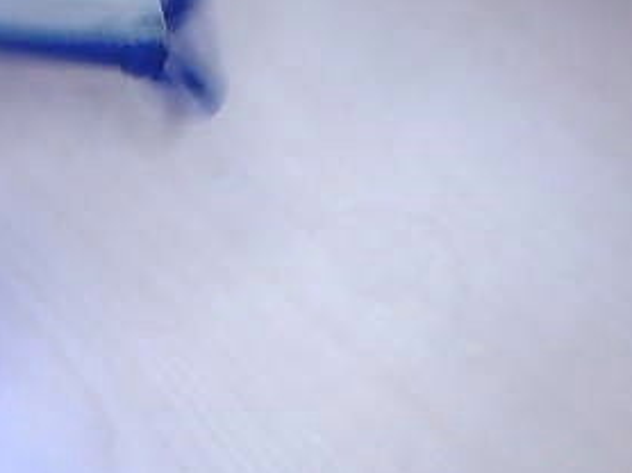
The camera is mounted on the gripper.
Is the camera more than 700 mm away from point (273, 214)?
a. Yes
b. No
b.
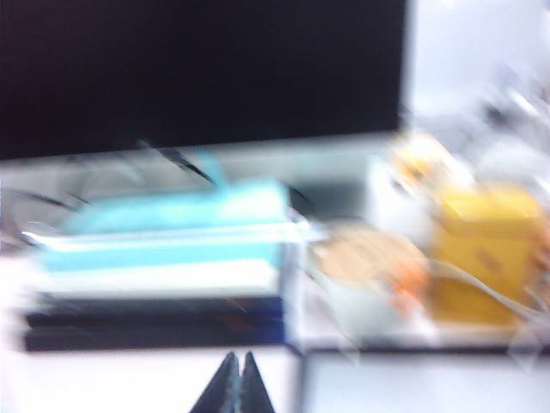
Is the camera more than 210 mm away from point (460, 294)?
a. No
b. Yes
b.
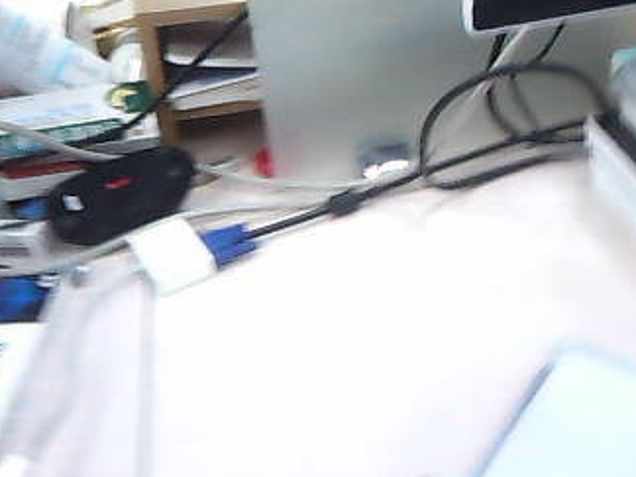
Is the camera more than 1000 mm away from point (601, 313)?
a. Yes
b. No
b.
